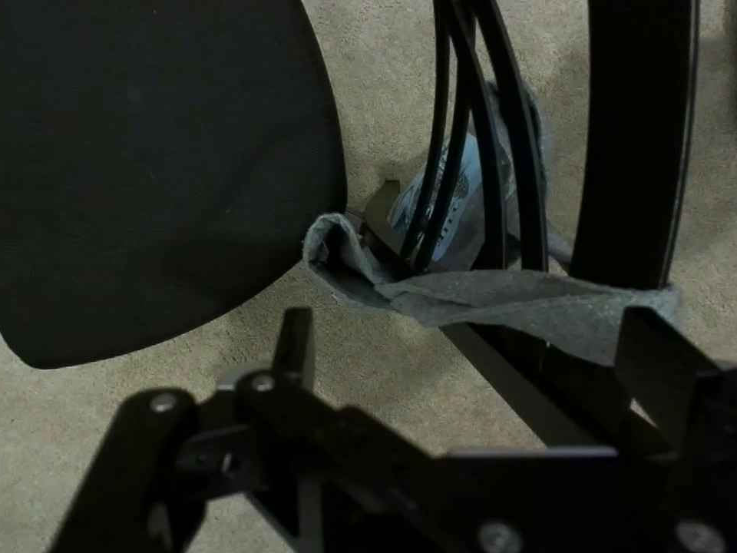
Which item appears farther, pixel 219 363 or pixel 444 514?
pixel 219 363

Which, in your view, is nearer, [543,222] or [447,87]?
[543,222]

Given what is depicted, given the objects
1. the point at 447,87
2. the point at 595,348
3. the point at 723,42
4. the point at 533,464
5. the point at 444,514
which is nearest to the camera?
the point at 444,514

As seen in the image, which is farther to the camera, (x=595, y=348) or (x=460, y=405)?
(x=460, y=405)

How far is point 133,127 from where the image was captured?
0.552 metres

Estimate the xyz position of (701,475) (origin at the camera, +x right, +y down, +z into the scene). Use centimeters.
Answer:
(4.8, 2.9, 8.1)

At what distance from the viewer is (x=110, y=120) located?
54.8 centimetres

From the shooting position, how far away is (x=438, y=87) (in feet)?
1.266

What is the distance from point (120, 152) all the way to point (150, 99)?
61 millimetres

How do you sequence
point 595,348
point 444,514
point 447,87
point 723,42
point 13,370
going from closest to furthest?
point 444,514
point 595,348
point 447,87
point 723,42
point 13,370

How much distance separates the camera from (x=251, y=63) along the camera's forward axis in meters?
0.545

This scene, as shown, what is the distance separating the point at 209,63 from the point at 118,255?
8.70 inches

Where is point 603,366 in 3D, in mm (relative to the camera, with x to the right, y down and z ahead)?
(85, 33, 205)

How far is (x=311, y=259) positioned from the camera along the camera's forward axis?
1.526ft

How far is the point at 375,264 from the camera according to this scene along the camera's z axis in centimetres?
45.7

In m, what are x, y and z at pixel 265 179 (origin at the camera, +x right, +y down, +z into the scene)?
(-0.106, -0.100, 0.578)

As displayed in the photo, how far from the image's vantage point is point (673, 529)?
70 millimetres

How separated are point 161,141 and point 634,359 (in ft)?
1.692

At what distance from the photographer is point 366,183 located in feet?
3.512

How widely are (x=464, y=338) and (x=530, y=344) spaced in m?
0.068

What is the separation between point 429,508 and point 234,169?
538 mm

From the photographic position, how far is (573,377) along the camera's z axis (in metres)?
0.222

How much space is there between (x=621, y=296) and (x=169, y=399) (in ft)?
0.493
